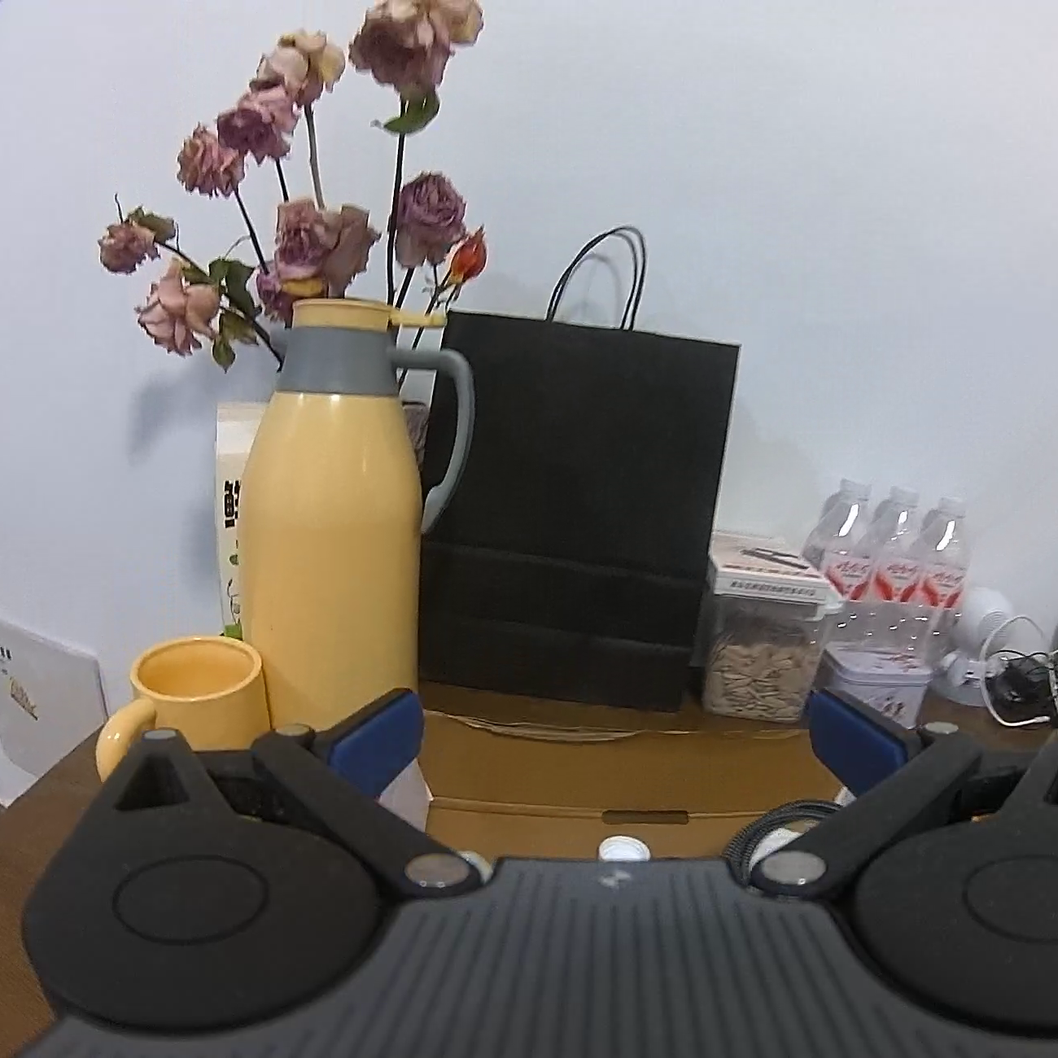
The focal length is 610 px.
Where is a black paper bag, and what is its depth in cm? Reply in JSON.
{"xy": [565, 560], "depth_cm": 52.1}
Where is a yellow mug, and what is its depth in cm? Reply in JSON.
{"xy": [185, 681], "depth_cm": 34.2}
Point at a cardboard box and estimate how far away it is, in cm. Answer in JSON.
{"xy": [524, 776], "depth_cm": 36.3}
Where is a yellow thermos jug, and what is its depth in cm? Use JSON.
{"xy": [334, 516], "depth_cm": 35.9}
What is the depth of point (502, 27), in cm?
49.4
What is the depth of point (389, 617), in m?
0.403
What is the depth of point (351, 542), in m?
0.369
